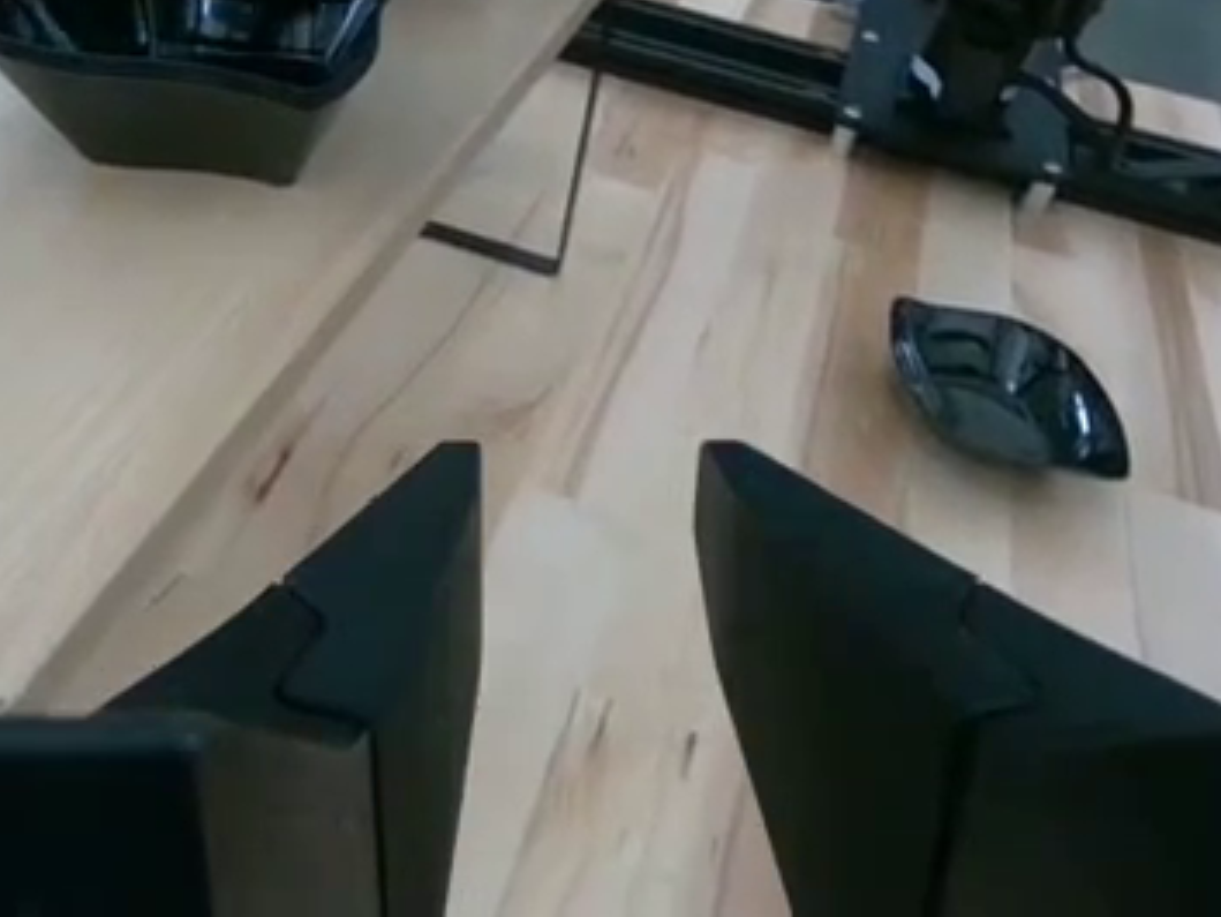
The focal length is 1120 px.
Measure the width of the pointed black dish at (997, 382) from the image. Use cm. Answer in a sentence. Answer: The true width of the pointed black dish at (997, 382) is 8 centimeters.
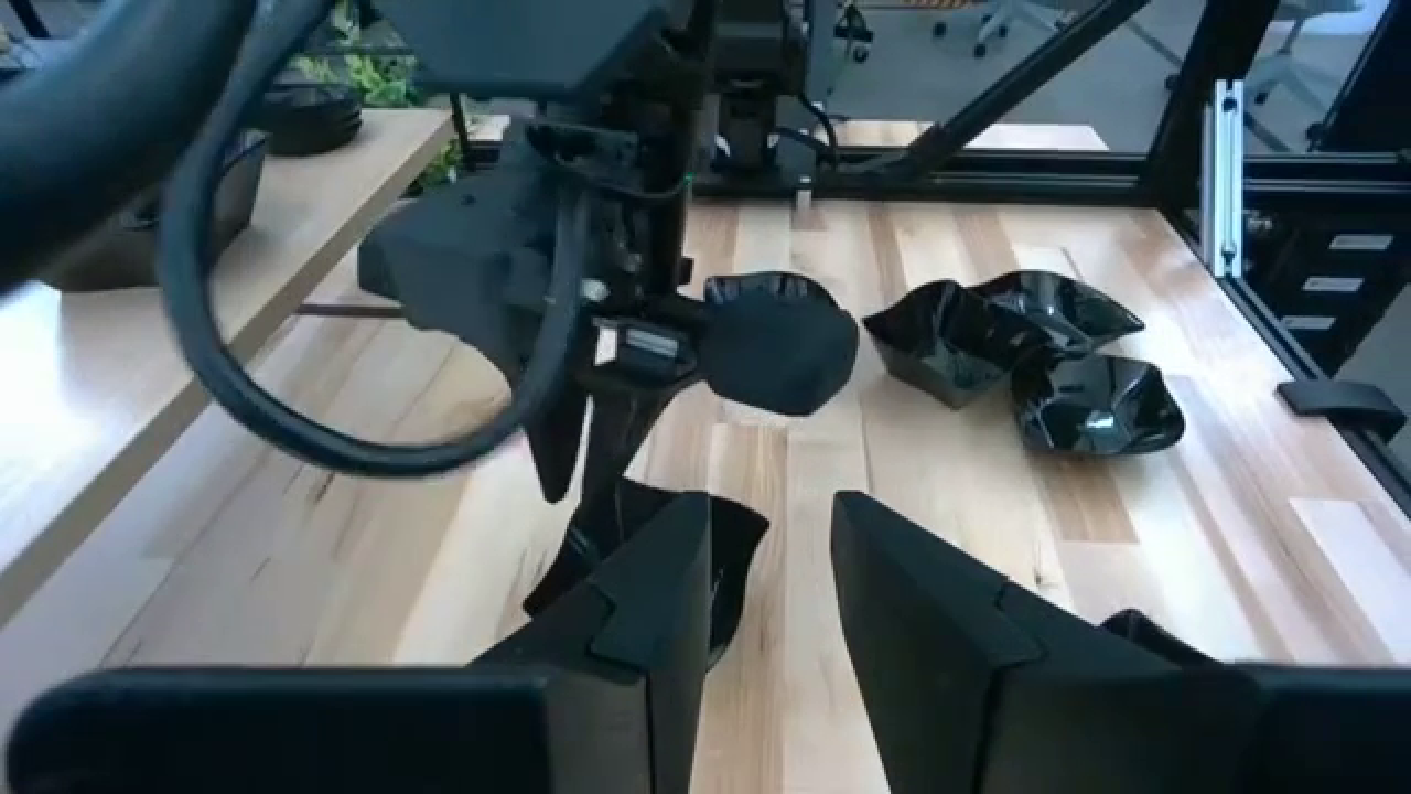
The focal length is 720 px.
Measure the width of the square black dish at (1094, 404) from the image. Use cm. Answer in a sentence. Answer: The true width of the square black dish at (1094, 404) is 9 centimeters.
